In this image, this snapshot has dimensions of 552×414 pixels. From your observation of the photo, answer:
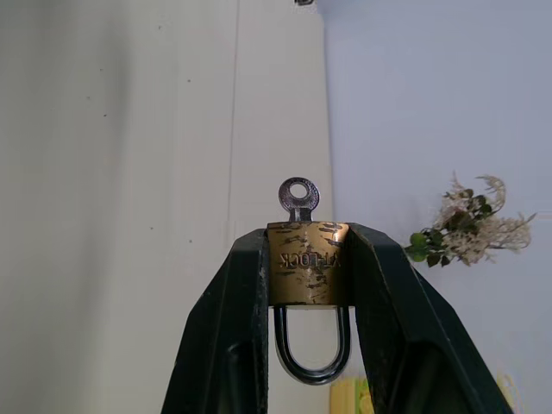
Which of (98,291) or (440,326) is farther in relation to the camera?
(98,291)

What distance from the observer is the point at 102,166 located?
20.5 centimetres

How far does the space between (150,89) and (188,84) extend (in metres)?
0.053

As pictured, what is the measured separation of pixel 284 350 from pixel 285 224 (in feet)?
0.117

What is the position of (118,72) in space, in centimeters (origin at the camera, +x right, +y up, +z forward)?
(-10.2, 9.0, 22.6)

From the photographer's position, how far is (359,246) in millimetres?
87

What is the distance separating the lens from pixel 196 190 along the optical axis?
0.290m

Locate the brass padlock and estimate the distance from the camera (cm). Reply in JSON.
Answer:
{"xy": [304, 263], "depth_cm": 9.1}

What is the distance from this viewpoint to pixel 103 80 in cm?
21.4

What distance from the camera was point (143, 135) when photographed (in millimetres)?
241

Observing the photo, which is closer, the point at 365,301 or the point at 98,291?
the point at 365,301

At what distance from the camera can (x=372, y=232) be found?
0.306ft

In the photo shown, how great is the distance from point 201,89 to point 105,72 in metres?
0.111

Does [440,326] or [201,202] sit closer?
[440,326]

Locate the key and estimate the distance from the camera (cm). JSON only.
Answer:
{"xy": [299, 197], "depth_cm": 11.0}

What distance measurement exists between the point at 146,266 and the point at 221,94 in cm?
20.0

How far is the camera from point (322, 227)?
9.6cm

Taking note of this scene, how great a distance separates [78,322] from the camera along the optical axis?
179mm

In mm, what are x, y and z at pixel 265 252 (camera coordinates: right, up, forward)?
(-2, -11, 87)
